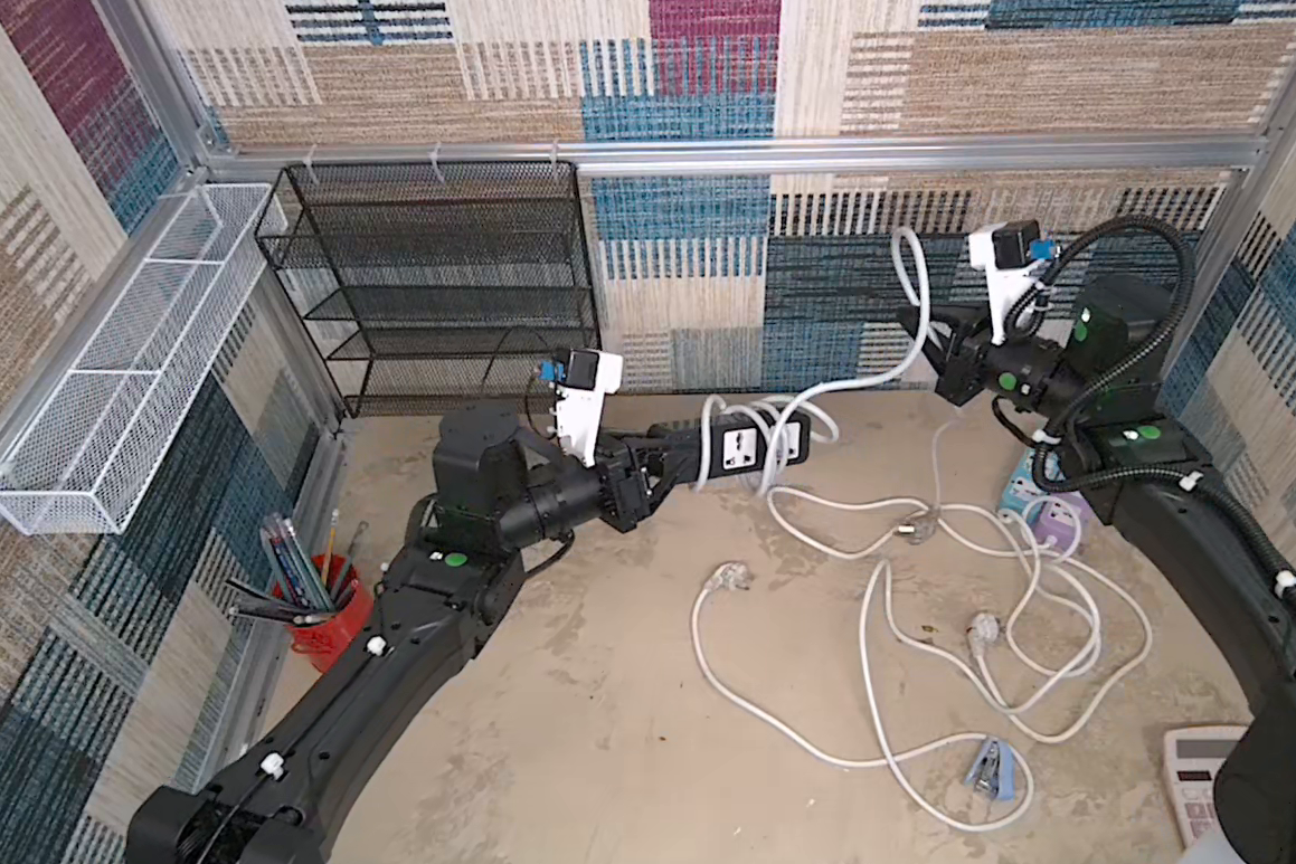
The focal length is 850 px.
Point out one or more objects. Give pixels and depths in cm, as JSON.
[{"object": "blue binder clip", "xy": [994, 770], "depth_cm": 86.5}, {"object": "pens in red cup", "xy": [303, 595], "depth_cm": 91.9}, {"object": "black wire shelf rack", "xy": [387, 259], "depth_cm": 108.3}]
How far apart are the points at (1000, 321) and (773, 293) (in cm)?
49.2
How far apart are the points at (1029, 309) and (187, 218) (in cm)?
84.6
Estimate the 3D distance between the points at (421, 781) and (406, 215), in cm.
66.1
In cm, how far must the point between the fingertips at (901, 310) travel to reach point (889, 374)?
9.3
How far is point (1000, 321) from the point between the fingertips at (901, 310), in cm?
11.1
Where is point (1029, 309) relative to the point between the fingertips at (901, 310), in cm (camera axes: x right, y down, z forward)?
8.0, 1.9, -9.7
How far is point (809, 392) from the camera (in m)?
0.732
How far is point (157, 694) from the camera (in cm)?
86.7
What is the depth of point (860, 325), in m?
1.190
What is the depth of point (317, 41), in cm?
86.3
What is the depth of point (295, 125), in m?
0.934
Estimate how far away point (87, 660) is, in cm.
77.8
